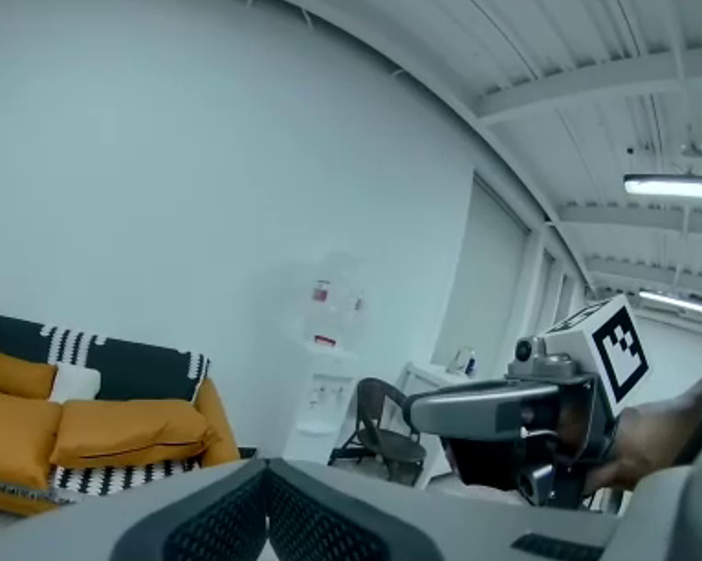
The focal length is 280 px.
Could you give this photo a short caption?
A tilted wide-angle view of a bright white room with a couch, a chair and a gripper device being held up.
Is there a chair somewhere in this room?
Yes, there is.
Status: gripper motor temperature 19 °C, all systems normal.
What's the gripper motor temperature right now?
19 °C
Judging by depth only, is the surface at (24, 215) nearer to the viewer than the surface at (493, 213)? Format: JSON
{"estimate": true}
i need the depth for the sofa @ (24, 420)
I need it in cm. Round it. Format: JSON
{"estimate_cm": 37}
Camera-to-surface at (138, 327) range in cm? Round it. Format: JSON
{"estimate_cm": 101}
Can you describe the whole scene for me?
The view is tilted and shows a room with pale walls and a white beamed ceiling with long lights. A mustard-orange couch with patterned throws sits on the left, with a white water dispenser and a dark chair near the middle. On the right, a hand holds a gripper device with a black-and-white square marker on it, and a pair of dark textured gripper fingers shows at the bottom.
